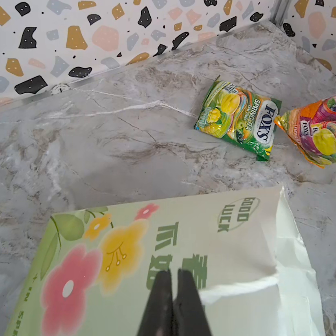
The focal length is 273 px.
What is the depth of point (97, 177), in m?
0.452
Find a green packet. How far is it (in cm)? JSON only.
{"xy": [236, 123], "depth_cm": 49.6}
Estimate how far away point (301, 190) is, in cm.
46.3
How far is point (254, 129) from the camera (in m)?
0.500
